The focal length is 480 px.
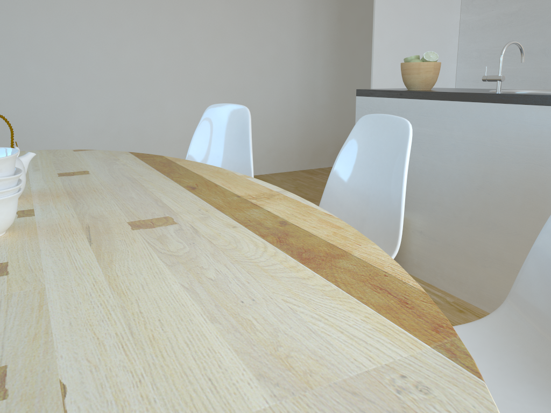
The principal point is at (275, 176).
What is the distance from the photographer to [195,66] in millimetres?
4544

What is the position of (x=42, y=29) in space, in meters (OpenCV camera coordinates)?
(-1.91, -1.20, 3.89)

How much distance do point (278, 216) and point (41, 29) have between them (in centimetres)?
368

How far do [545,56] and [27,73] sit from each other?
4075 mm

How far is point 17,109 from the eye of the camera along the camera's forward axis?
12.8 ft

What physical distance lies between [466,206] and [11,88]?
356 centimetres

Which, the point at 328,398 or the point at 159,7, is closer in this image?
the point at 328,398

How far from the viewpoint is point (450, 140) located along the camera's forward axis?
2.19m

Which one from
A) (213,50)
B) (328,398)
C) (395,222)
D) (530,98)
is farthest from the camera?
(213,50)

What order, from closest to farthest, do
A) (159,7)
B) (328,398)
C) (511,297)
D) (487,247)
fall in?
(328,398), (511,297), (487,247), (159,7)

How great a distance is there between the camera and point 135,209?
1.08 meters

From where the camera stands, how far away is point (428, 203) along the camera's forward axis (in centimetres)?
234

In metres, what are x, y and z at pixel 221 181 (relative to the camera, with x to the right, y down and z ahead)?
(-0.16, 0.01, 1.37)

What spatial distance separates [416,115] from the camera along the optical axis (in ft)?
7.72

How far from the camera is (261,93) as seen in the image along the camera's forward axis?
4.93 m

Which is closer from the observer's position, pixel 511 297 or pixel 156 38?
pixel 511 297

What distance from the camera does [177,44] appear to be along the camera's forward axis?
4.43 m

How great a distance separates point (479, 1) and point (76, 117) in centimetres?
359

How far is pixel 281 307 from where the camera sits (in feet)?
2.03

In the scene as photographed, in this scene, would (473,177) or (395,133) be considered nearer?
(395,133)

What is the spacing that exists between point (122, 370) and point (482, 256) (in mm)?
1932

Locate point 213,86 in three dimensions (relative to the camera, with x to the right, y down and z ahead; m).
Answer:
(-0.60, -0.88, 4.67)

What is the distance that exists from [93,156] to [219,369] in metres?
1.50
